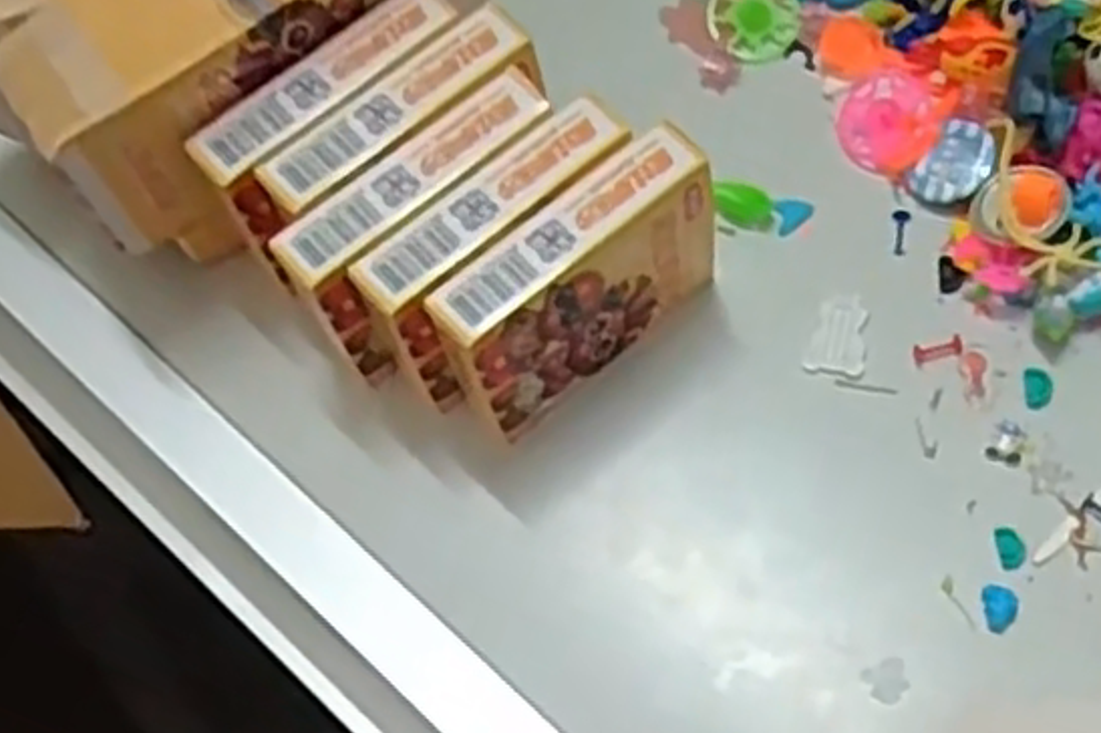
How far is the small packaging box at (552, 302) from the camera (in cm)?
39.4
